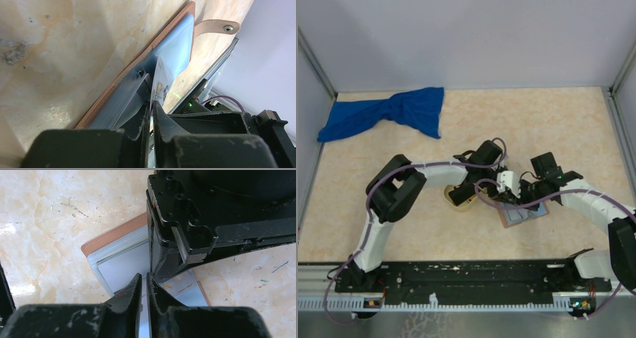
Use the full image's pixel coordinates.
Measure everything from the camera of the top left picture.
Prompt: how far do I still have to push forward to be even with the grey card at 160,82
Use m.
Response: 0.016m

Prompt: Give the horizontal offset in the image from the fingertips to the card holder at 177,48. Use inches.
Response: Right 1.0in

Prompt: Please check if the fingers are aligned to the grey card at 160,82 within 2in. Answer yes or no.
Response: Yes

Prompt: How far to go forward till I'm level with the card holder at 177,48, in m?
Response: 0.042m

